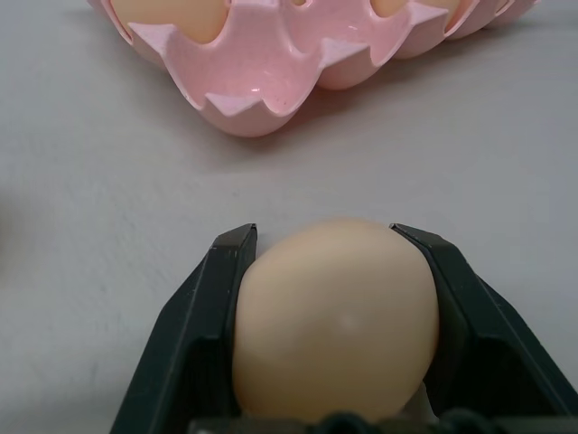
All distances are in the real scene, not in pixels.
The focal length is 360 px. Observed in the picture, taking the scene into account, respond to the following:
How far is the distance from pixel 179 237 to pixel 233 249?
0.097ft

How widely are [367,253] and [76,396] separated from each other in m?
0.07

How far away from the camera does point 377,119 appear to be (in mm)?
149

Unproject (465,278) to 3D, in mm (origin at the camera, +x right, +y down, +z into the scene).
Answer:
(36, 12, 71)

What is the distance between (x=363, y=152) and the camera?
0.14 meters

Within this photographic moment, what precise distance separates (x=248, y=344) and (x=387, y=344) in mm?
25

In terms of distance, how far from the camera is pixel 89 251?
0.327ft

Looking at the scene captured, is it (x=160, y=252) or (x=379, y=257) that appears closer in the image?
(x=379, y=257)

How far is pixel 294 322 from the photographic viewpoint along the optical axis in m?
0.06

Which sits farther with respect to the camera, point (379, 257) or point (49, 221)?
point (49, 221)

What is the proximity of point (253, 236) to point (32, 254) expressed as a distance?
0.06 meters

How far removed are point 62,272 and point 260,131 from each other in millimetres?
72

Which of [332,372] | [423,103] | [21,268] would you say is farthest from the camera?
[423,103]

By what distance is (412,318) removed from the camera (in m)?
0.07

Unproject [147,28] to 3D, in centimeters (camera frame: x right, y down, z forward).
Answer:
(-4.7, -6.4, 11.8)

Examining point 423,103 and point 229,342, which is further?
point 423,103

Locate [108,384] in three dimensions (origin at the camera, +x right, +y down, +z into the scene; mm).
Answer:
(-41, 38, 80)

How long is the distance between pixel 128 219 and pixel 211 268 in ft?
0.15

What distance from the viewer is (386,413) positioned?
6.4cm

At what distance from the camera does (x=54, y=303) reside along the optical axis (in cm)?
9.0

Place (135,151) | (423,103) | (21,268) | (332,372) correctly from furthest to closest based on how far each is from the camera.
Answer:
(423,103) > (135,151) > (21,268) > (332,372)

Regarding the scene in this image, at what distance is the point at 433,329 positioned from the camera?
6.8 cm

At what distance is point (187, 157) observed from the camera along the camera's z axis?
126 mm
